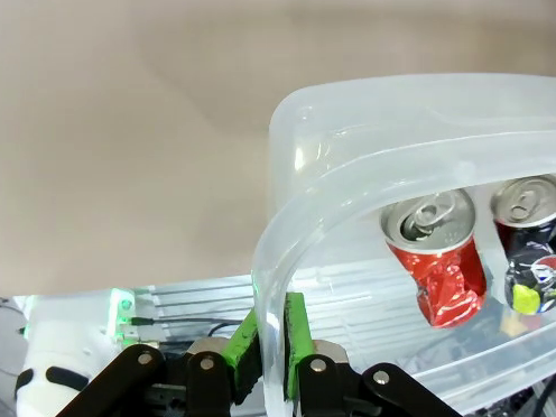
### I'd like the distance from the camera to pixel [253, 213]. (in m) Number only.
0.371

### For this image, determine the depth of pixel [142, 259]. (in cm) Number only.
38.3

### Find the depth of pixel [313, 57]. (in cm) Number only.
29.1

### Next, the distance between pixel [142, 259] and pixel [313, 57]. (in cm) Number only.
24.6

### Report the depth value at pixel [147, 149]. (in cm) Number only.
31.3

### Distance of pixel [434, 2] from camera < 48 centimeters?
Yep

